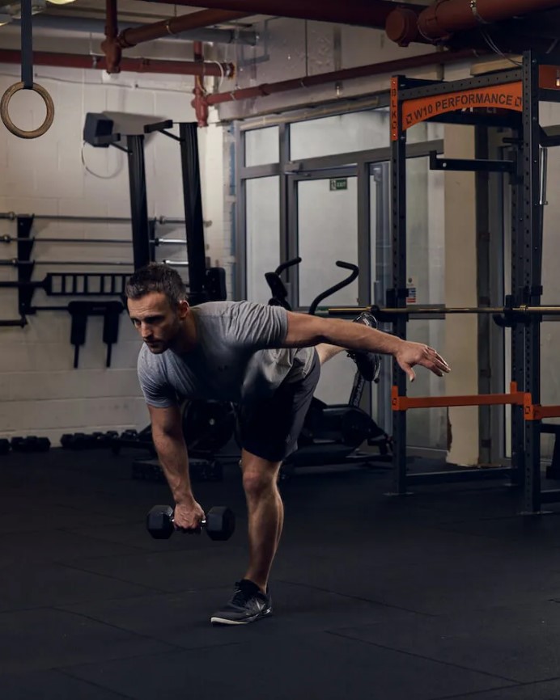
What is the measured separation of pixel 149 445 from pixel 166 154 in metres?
2.79

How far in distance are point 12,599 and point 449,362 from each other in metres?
4.12

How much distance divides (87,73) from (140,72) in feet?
1.29

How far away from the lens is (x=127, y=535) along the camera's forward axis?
527 centimetres

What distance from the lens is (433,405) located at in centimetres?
625

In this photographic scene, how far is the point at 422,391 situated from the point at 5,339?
306 cm

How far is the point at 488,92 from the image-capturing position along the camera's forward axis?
5707 mm

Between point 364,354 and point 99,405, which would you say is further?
point 99,405

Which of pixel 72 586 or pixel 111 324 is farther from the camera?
pixel 111 324

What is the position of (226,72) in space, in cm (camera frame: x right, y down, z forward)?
(-41, -213, 929)

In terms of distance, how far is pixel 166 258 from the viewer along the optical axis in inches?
375

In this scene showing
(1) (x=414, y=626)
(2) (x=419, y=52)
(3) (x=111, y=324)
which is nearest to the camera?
(1) (x=414, y=626)

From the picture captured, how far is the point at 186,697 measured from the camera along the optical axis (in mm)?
2900

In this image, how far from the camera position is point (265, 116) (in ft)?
29.8

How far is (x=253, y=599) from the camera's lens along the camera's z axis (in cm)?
371

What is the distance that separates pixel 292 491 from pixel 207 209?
11.9ft

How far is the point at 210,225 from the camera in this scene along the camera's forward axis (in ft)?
31.6

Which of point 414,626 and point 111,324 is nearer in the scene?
point 414,626

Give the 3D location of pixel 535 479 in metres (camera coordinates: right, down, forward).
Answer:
(1.18, 0.60, 5.61)

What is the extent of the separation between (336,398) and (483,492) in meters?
2.48

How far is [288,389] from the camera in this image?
12.3 feet

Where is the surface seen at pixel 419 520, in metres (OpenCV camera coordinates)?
(0.64, 0.79, 5.60)

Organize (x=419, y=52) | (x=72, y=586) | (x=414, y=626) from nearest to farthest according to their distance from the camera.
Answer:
(x=414, y=626) → (x=72, y=586) → (x=419, y=52)
